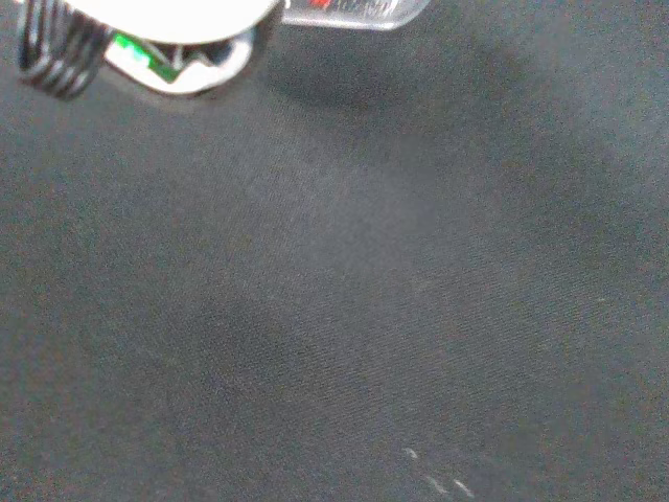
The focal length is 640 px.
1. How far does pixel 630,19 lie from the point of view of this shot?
Pixel 630,19 sits about 21.2cm away.
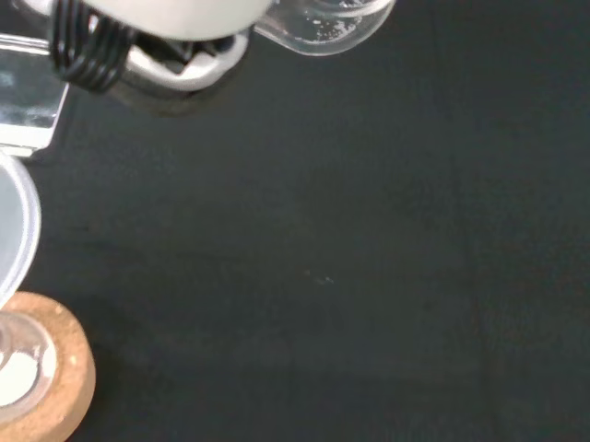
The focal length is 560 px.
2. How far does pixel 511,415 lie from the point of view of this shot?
Pixel 511,415 sits about 32.8cm away.
